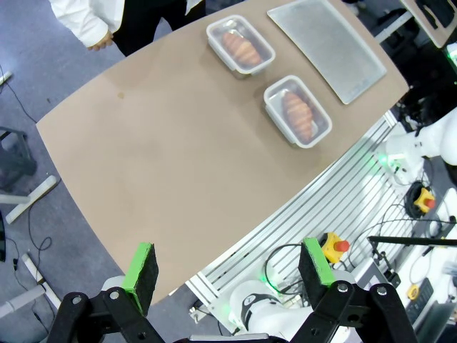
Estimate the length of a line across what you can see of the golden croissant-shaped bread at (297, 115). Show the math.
True span ≈ 6.9 cm
Endpoints: (288, 121), (310, 109)
Span in pixels = √((310 - 288)² + (121 - 109)²) = 25 px
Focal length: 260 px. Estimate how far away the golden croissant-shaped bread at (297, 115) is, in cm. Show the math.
Depth = focal length × true span / span in pixels = 260 × 6.9 / 25 = 71.8 cm
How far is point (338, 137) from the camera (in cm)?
73.6
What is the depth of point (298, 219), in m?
0.830
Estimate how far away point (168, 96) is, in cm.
66.1
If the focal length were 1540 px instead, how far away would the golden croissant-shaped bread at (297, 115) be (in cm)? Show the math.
Depth = focal length × true span / span in pixels = 1540 × 6.9 / 25 = 425.0 cm
